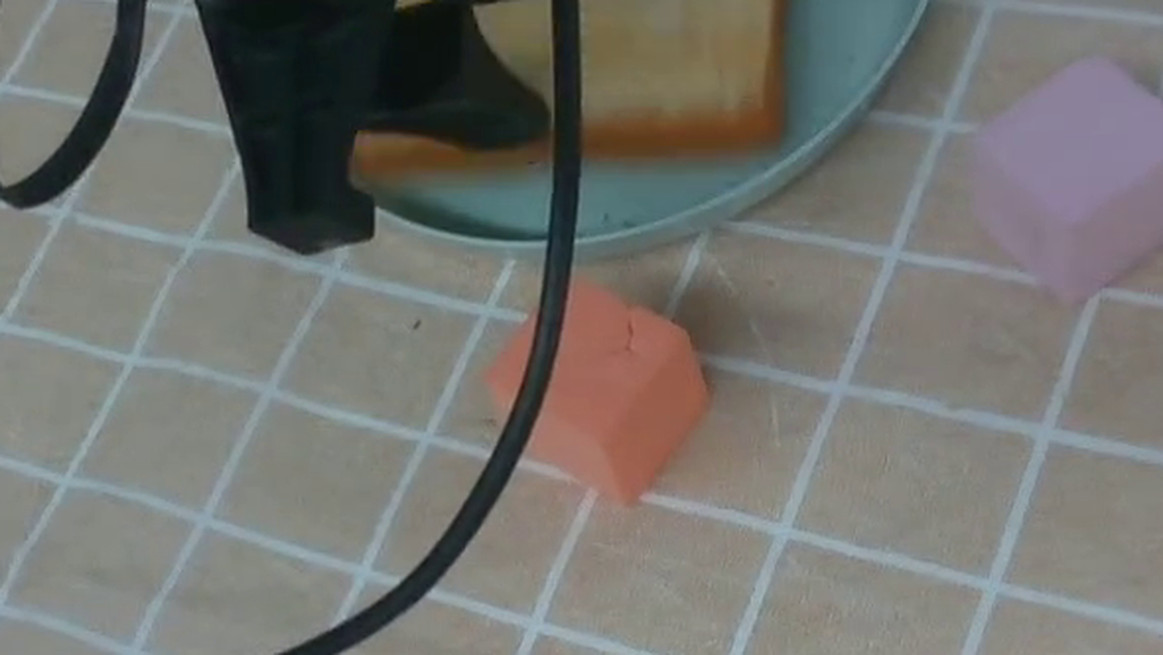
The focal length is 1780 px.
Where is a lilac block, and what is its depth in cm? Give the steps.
Pixel: (1089, 152)
Edge pixels: (1030, 95), (1145, 257)
Size in the image = √((1145 - 1030)² + (257 - 95)²) = 199 px
True size ≈ 4.6 cm
Distance from the camera = focal length · true size / size in the image = 1780 · 4.6 / 199 = 41.1 cm
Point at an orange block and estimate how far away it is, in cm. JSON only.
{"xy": [625, 399], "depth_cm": 40.8}
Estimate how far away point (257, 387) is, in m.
0.49
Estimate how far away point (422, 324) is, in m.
0.48
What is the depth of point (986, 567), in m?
0.40
